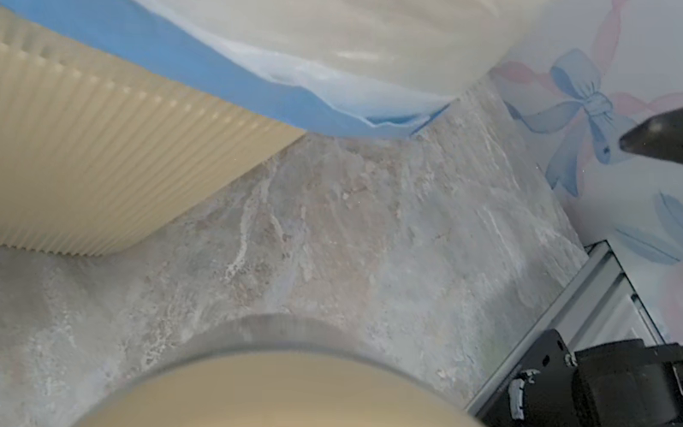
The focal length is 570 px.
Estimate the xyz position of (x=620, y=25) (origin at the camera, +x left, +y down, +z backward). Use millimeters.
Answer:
(-310, -202, -683)

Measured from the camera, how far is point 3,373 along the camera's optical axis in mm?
298

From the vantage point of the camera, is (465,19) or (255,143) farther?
(255,143)

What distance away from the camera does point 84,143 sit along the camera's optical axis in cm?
21.5

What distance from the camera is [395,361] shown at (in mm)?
481

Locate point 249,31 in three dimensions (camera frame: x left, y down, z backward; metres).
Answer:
(0.023, -0.041, -0.134)

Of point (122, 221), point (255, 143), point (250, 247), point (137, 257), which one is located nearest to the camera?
point (255, 143)

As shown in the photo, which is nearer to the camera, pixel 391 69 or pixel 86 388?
pixel 391 69

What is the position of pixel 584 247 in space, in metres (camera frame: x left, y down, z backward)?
(-0.310, 0.040, -0.792)

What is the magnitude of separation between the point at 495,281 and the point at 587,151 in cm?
25.8

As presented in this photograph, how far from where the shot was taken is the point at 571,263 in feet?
2.30

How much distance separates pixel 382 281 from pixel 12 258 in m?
0.29

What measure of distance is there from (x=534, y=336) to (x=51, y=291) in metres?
0.46

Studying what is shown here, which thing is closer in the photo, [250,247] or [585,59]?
[250,247]

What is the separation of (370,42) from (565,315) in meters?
0.57

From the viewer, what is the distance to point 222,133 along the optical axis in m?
0.21

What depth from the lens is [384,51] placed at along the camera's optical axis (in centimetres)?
15.3

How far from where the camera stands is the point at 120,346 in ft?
1.12

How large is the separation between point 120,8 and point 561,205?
683 mm

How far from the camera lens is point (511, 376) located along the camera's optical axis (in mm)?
563

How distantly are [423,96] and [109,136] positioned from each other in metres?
0.12

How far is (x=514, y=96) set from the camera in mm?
783

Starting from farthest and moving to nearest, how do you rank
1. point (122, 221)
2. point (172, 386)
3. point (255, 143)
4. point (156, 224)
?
point (156, 224)
point (122, 221)
point (255, 143)
point (172, 386)
